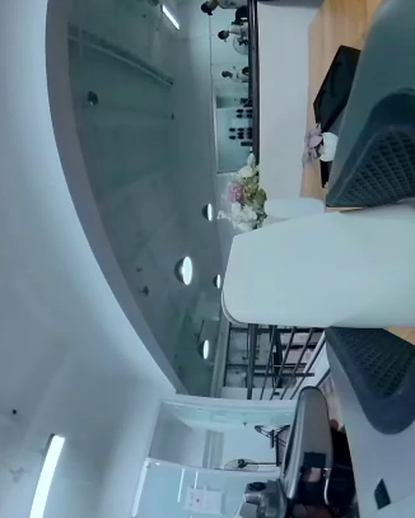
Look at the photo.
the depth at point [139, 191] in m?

3.73 m

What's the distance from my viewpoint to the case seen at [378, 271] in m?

0.07 m

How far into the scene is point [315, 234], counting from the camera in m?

0.09 m

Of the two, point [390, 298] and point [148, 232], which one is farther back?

point [148, 232]

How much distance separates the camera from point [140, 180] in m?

3.72 m

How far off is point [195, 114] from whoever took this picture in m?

4.29 m

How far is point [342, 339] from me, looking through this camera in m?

0.07 m

